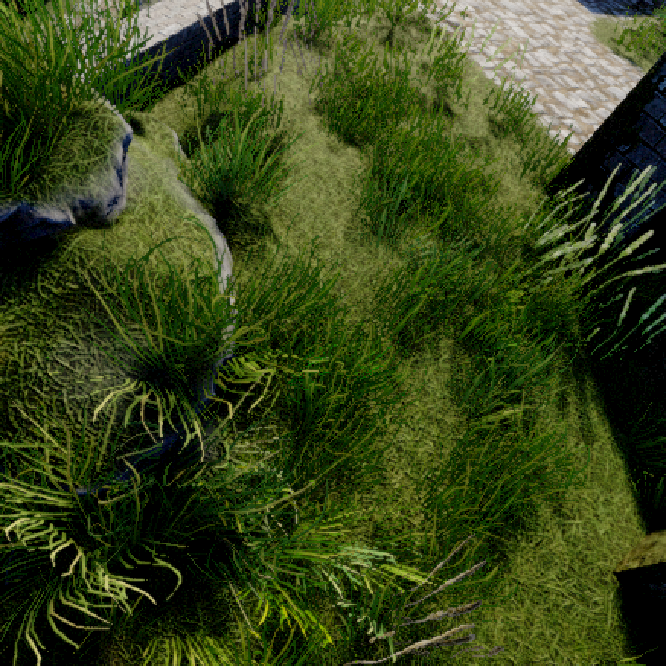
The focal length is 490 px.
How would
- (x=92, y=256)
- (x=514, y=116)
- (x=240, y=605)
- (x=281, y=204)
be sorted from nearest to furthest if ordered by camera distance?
(x=240, y=605)
(x=92, y=256)
(x=281, y=204)
(x=514, y=116)

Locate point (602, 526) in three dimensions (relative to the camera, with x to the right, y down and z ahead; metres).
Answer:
(1.80, 1.31, 3.48)

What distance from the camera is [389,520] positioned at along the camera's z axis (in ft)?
9.87

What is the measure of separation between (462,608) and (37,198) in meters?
2.96

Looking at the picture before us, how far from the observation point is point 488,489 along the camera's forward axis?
10.5ft

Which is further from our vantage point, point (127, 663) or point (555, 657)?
point (555, 657)

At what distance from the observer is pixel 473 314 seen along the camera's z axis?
431 cm

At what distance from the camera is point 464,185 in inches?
204

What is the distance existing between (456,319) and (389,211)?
3.67 ft

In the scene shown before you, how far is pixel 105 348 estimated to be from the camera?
252cm

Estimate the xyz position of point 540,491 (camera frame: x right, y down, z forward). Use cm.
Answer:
(141, 110, 352)

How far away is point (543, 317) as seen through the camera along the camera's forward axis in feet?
14.4

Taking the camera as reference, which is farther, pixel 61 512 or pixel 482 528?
pixel 482 528

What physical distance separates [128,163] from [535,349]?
3341mm

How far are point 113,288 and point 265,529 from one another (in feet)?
5.08

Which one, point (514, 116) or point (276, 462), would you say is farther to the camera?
point (514, 116)

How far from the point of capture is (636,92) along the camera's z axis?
493 cm

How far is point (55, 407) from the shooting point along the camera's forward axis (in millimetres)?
2337

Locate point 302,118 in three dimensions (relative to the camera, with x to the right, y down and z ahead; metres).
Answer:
(-0.35, -2.31, 5.28)

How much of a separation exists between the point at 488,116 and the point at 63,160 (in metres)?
5.65

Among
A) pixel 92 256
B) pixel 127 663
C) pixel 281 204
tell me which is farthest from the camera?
pixel 281 204

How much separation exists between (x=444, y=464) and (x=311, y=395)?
41.9 inches

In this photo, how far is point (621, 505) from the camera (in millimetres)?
3643
